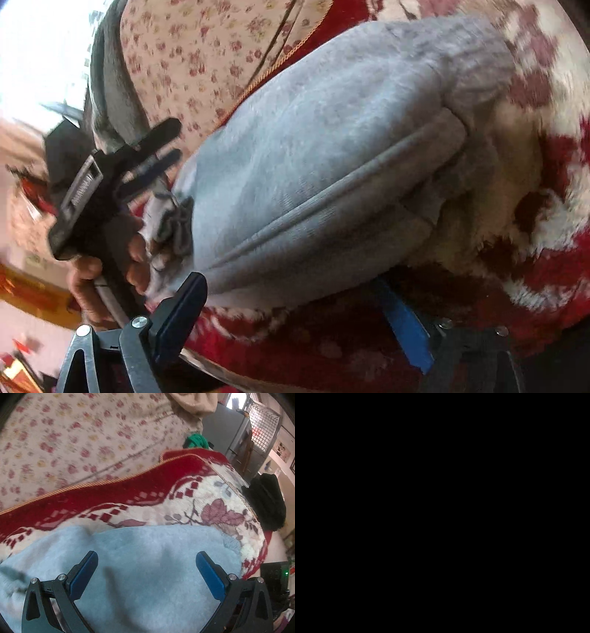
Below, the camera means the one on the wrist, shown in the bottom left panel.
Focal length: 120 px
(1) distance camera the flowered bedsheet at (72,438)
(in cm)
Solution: around 23.4 cm
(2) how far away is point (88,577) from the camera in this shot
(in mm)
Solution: around 79 mm
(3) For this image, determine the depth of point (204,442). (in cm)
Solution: around 48.9 cm
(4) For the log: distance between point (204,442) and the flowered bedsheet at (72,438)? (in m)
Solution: around 0.603 m
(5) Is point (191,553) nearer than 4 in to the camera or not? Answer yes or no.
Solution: no
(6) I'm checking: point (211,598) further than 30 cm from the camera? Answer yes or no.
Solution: no
